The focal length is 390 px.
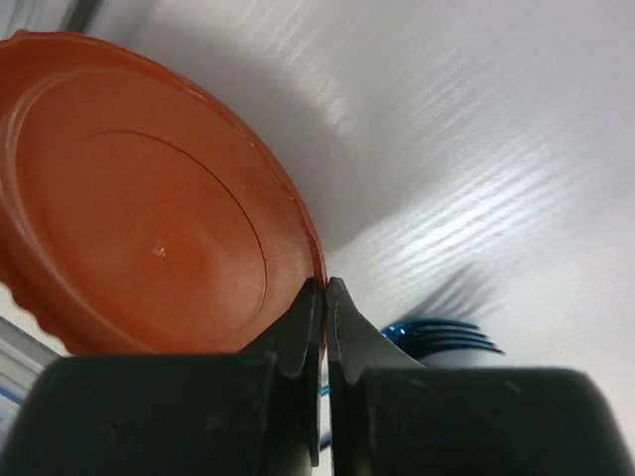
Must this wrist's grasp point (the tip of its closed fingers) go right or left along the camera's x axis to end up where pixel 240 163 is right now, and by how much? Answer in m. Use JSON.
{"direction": "left", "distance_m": 0.031}

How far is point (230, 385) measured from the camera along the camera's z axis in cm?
3.3

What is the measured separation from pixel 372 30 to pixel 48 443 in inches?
4.87

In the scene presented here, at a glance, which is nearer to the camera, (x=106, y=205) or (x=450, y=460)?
(x=450, y=460)

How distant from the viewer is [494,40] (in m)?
0.112

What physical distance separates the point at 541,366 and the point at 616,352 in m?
0.174

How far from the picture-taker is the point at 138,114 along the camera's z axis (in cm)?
13.9

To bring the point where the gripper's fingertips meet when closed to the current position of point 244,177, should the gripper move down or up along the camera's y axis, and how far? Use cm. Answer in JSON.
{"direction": "up", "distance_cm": 4.2}

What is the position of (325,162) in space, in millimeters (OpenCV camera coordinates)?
(1, -28, 144)

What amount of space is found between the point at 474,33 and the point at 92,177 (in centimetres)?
15.1

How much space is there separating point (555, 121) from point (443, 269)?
0.067 m

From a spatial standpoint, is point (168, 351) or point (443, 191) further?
point (168, 351)

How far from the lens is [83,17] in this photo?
0.133 metres

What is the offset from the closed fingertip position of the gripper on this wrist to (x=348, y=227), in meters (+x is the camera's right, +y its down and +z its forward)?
(0.010, -0.024, 0.008)

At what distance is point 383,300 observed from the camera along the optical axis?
0.175 meters

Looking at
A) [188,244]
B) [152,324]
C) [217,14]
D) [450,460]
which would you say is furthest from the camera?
[152,324]

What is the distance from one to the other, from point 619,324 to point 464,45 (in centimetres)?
12.9

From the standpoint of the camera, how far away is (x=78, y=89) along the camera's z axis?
0.138 m

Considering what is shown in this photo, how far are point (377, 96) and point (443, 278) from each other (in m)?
0.079

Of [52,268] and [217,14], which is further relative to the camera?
[52,268]

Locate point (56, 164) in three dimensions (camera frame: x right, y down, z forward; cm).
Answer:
(-11.0, -3.1, 15.8)

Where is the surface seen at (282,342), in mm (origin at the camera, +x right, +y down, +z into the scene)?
(-9, 23, 85)

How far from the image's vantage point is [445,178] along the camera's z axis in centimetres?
13.8

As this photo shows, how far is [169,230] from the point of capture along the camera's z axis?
163 mm

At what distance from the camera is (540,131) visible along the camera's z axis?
123 millimetres

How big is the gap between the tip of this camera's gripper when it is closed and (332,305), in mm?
37

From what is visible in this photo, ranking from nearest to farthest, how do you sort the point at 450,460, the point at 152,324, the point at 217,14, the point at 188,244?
the point at 450,460, the point at 217,14, the point at 188,244, the point at 152,324
